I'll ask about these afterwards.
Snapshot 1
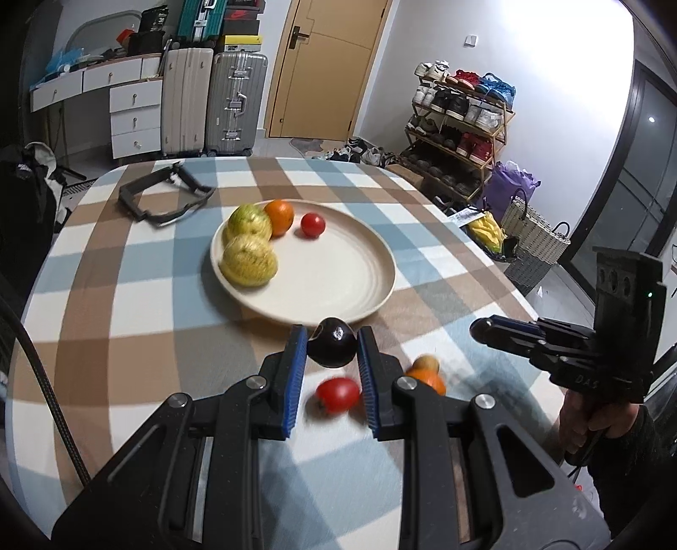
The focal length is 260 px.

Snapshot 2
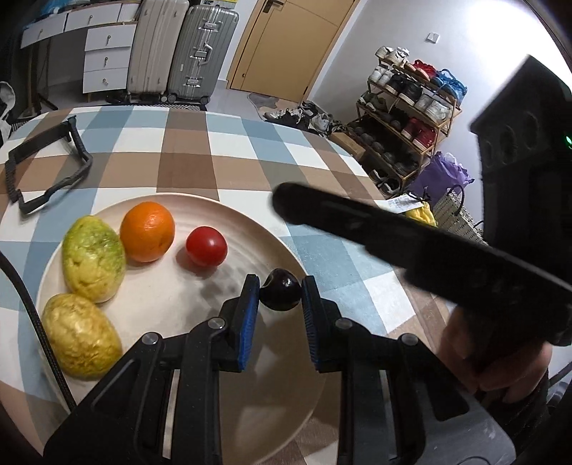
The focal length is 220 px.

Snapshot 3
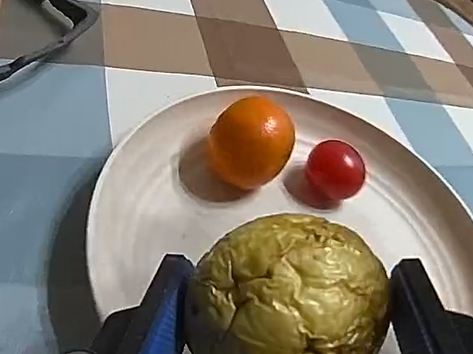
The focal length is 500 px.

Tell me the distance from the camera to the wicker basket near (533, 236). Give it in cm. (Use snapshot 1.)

83.1 centimetres.

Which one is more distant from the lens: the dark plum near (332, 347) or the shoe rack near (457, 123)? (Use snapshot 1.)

The shoe rack.

